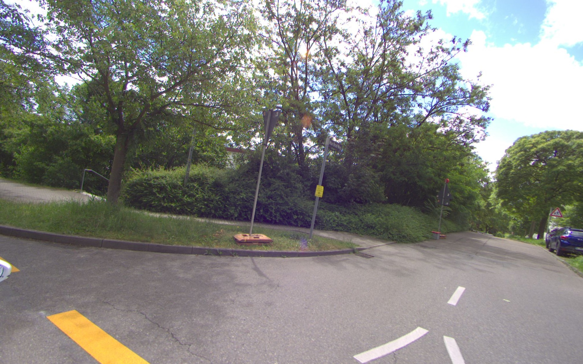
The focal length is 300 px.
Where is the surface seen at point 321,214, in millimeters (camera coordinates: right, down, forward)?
(1103, 896, 11653)

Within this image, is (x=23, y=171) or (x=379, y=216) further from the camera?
(x=23, y=171)

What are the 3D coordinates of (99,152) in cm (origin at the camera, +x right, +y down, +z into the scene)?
(-889, -167, 1377)

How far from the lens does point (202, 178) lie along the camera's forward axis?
11.6 m

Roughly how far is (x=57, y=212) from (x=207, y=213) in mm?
4679

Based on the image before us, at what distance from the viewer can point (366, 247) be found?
30.4 feet

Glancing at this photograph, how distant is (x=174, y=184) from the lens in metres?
11.0

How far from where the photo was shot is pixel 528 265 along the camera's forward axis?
10.7 m

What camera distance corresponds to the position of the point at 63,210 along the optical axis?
259 inches

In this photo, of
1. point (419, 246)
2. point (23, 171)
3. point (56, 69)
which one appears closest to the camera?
point (56, 69)

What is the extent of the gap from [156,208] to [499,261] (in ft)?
40.8

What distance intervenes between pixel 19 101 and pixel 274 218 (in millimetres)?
9941

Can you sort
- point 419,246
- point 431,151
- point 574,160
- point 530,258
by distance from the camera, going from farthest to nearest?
1. point 574,160
2. point 431,151
3. point 530,258
4. point 419,246

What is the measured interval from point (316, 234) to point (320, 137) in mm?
5007

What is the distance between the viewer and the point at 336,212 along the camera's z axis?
12.3m

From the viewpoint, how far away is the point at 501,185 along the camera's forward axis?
105 ft

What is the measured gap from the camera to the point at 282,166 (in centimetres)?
1247

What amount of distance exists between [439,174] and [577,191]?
22.0 metres

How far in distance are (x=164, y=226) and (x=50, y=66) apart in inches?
175

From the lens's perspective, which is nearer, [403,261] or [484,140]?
[403,261]

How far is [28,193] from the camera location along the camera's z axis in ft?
33.7

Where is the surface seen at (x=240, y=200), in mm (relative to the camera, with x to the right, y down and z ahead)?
(-1961, 359, 11242)

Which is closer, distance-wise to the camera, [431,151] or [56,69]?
[56,69]
